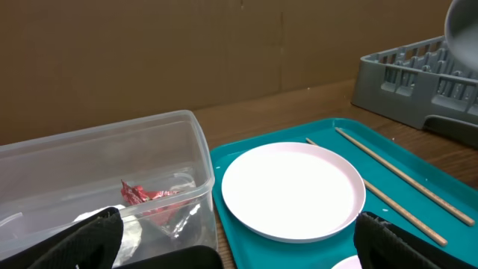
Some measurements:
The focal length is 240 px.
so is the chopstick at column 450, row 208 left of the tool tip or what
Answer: no
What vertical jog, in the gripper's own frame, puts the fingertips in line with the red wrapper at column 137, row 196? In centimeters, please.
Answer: down: 15.5 cm
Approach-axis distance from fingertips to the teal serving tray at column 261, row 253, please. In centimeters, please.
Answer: around 11.0 cm
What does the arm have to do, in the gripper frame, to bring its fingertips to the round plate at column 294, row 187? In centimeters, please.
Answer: right: 7.9 cm; down: 14.3 cm; forward: 20.4 cm
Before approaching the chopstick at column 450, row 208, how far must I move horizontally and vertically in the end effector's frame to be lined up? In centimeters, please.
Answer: right: 25.3 cm; down: 13.2 cm
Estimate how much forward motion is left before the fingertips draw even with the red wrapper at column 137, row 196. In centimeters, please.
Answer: around 19.7 cm
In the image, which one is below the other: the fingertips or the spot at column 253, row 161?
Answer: the fingertips
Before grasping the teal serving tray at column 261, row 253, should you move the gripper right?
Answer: yes
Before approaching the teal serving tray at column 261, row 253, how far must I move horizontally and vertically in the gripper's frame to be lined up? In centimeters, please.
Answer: right: 2.6 cm; down: 16.1 cm
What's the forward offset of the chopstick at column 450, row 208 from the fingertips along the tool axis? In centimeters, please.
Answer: around 14.8 cm
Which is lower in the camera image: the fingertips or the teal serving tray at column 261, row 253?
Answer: the teal serving tray at column 261, row 253
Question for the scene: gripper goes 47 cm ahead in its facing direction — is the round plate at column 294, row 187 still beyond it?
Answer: no
